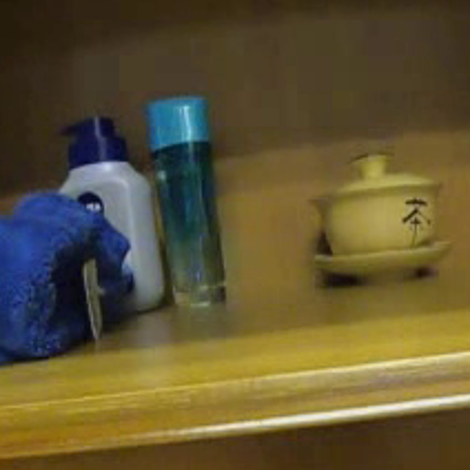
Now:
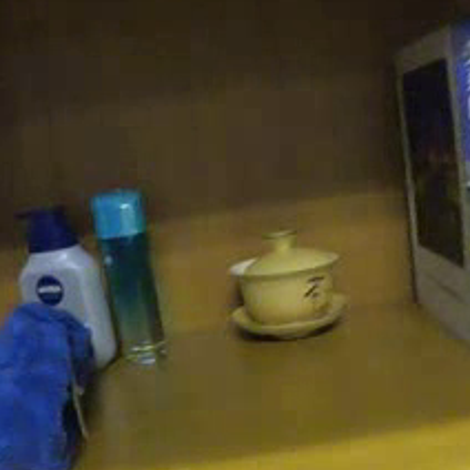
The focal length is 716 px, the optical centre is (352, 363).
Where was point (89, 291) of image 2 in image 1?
[136, 210]
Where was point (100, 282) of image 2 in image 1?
[151, 200]
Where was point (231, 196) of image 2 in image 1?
[314, 129]
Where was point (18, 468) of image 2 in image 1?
out of view
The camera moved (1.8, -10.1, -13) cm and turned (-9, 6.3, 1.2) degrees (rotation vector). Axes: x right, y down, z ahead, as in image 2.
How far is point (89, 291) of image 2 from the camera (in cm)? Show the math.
Match in image 1: (136, 210)
Lens distortion: too large to triangulate
Depth ≈ 50.8 cm
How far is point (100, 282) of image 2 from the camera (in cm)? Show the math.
Match in image 1: (151, 200)
Lens distortion: too large to triangulate
Depth ≈ 52.1 cm
